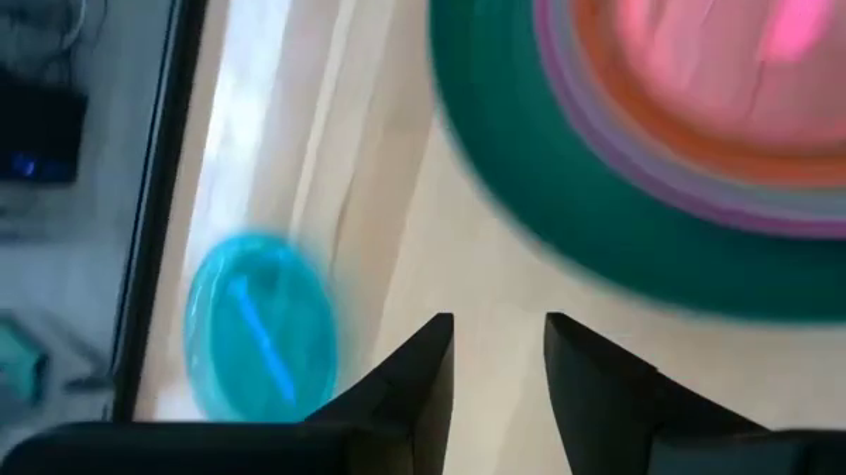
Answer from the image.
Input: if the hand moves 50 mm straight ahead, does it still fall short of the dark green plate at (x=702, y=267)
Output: yep
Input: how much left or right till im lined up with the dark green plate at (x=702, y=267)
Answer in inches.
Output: 4 to the right
